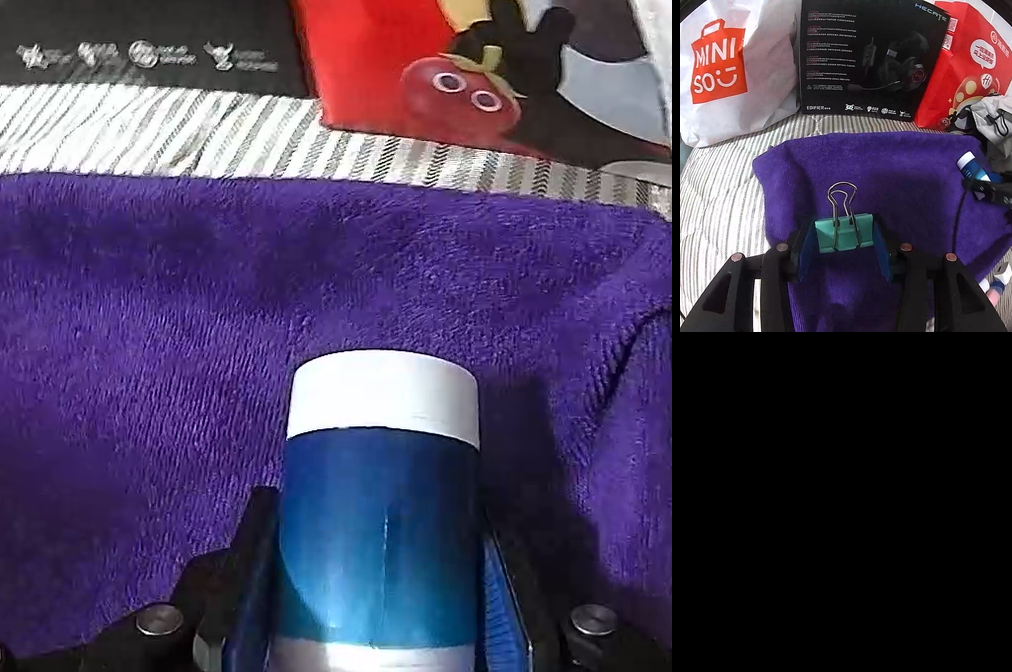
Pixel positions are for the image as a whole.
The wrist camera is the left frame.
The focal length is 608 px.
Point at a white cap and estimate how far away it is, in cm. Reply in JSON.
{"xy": [384, 395], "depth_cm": 10.0}
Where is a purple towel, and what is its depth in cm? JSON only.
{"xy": [70, 371], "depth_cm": 14.9}
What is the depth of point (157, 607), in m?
0.075
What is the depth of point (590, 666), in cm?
6.7
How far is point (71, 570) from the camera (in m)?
0.126
